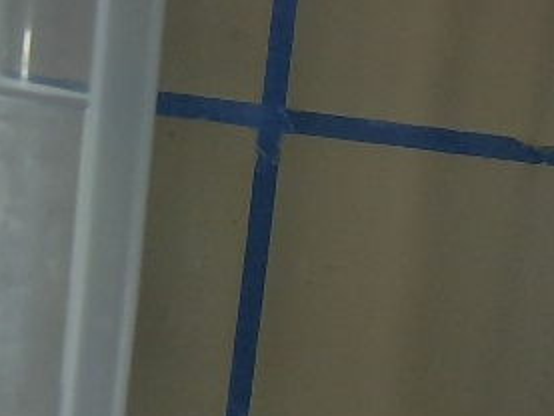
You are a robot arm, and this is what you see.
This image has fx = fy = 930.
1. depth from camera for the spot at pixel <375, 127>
Approximately 0.384 m.
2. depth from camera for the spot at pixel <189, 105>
Approximately 0.392 m.
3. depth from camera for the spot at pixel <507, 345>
Approximately 0.395 m.
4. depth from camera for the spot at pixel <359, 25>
Approximately 0.377 m.
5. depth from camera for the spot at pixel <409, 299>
Approximately 0.396 m.
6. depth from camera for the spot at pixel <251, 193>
Approximately 0.396 m.
